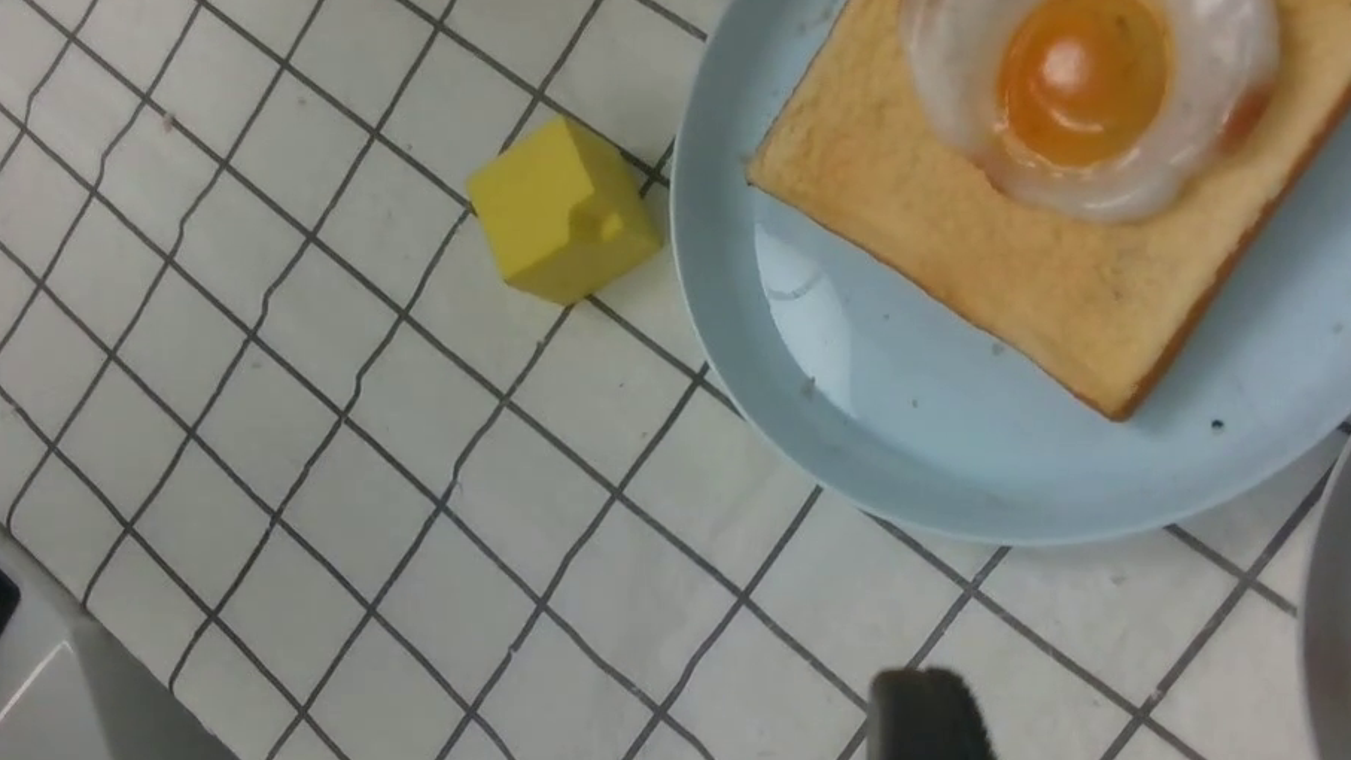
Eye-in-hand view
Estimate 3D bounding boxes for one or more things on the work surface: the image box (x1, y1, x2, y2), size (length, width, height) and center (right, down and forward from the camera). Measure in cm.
- yellow cube: [468, 116, 661, 305], [4.0, 3.8, 3.5], [-2.8, -4.5, 38.6] cm

